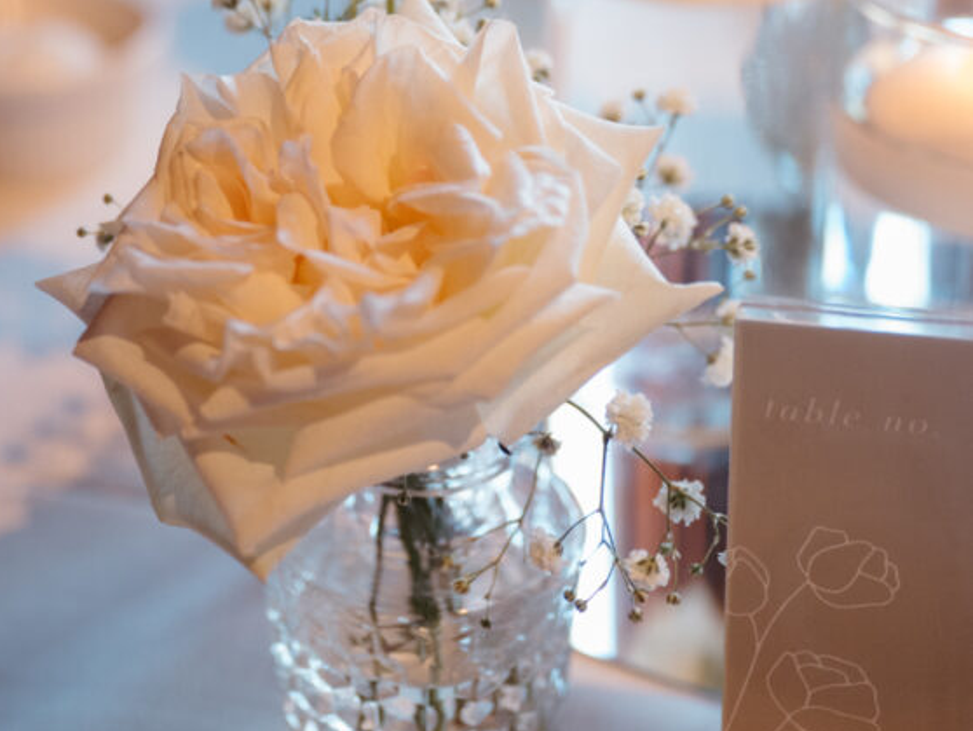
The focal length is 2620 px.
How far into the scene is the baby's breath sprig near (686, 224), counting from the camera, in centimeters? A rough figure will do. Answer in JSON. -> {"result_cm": 52}
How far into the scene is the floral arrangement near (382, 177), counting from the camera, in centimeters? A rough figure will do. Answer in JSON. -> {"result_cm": 48}
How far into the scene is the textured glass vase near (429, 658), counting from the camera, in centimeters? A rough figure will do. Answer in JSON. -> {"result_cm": 53}
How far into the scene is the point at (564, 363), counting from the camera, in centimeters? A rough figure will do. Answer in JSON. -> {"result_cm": 47}
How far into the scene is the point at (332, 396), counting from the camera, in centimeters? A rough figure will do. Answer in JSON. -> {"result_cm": 46}
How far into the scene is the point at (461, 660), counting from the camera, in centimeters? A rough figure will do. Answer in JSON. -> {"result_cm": 53}
